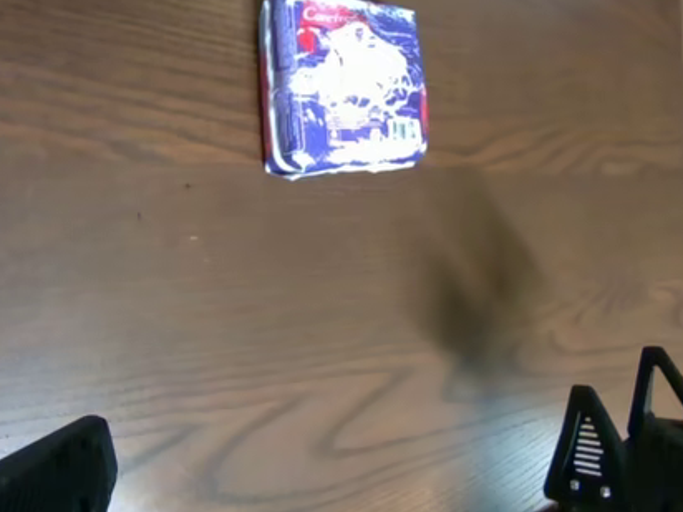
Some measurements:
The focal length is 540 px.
What is the depth value of the packet located at 342,78? Roughly is fine. Reply in plain English.
Answer:
The camera sees the packet located at 342,78 at a depth of 37 centimeters.
For this photo, is the point at 589,380 or the point at 163,330 closer to the camera? Reply in plain English.
Answer:
Between the point at 589,380 and the point at 163,330, the one more in the foreground is the point at 163,330.
How far apart are the packet located at 342,78 and the point at 211,474 in real space, point to point? Roughly is fine. Reply in plain English.
Answer:
The packet located at 342,78 and the point at 211,474 sit about 29 centimeters from each other.
The point at 211,474: less than 20 centimeters from camera? Answer yes or no.
Answer:
No
Let me know the depth of the point at 10,315. Roughly is fine. Reply in plain English.
Answer:
The point at 10,315 appears at a camera distance of 31 centimeters.
From the viewpoint of this shot, is the point at 261,468 under 20 centimeters away? Answer yes or no.
Answer:
No
Depth to the point at 105,65, please. Roughly is fine. Reply in plain English.
Answer:
The range from the camera to the point at 105,65 is 34 centimeters.
